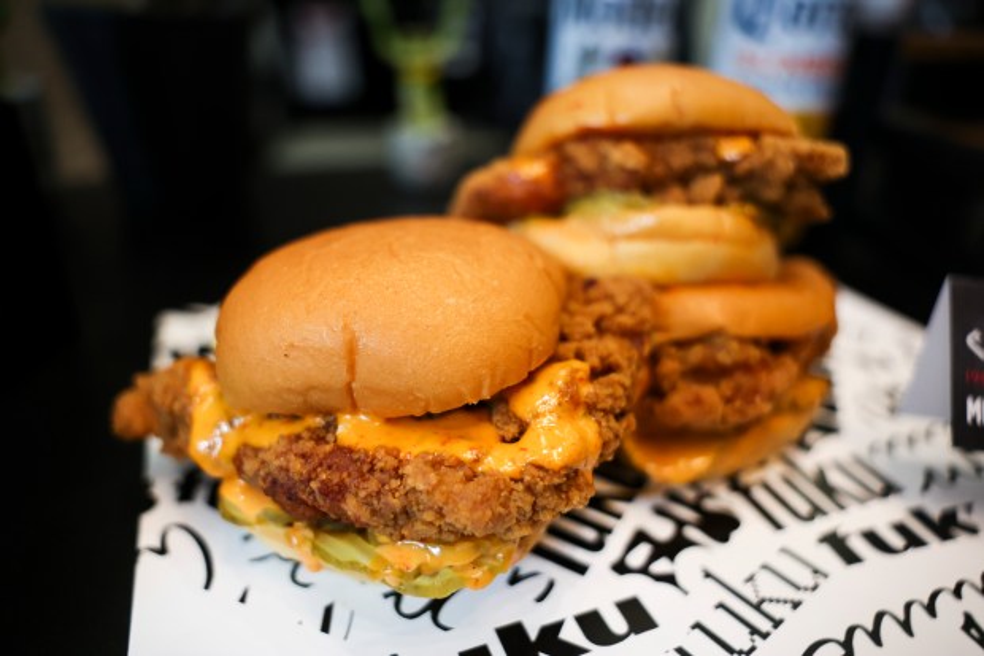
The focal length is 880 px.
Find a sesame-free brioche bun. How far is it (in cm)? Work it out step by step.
Pixel: (388, 318)
Opposite edges: (216, 347), (562, 293)
Apparent span = √((562 - 216)² + (347 - 293)²) = 350 px
Actual span ≈ 9.8 cm
Depth = focal length × actual span / apparent span = 880 × 9.8 / 350 = 24.6 cm
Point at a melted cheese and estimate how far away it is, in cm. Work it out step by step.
Pixel: (427, 434)
Opposite edges: (192, 431), (595, 424)
Apparent span = √((595 - 192)² + (431 - 424)²) = 403 px
Actual span ≈ 11.3 cm
Depth = focal length × actual span / apparent span = 880 × 11.3 / 403 = 24.7 cm
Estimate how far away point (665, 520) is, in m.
0.285
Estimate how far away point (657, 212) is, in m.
0.294
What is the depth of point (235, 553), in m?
0.265
